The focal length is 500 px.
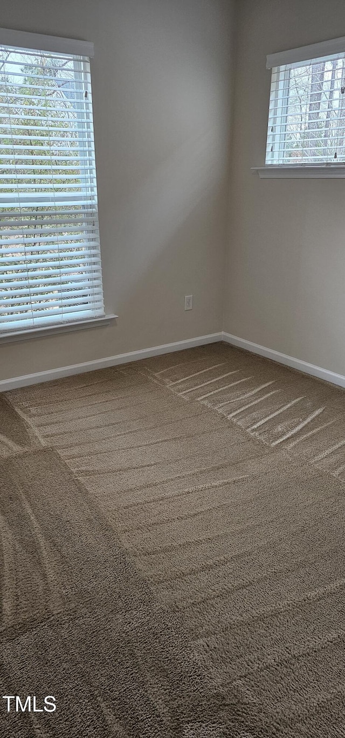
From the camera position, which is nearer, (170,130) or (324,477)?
(324,477)

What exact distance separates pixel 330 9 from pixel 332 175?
0.88 metres

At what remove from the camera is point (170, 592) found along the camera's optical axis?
167 centimetres

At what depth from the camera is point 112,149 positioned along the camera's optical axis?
3.13 metres

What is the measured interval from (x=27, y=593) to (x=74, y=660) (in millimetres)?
316

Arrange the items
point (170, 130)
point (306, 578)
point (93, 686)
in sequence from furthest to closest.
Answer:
point (170, 130)
point (306, 578)
point (93, 686)

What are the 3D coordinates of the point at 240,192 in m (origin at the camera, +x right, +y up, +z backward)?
(0.50, 1.30, -3.69)

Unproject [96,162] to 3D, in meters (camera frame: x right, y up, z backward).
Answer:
(-0.47, 1.28, -3.10)

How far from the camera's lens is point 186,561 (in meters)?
1.80

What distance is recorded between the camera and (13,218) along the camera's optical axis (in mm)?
2898

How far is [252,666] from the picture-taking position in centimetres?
142

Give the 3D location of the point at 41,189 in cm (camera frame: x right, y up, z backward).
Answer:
(-77, 105, -295)

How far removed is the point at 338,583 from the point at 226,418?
1.23 meters

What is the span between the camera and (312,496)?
7.11 ft

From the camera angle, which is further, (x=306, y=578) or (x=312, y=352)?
(x=312, y=352)

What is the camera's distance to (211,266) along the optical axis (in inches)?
152

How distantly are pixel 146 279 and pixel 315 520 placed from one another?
210cm

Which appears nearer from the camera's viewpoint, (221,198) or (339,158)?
(339,158)

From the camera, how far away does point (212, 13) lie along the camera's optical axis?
3299 mm

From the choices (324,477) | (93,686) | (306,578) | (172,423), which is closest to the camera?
(93,686)

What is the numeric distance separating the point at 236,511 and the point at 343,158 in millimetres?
2149

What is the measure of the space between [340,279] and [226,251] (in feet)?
3.57

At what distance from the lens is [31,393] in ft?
10.2
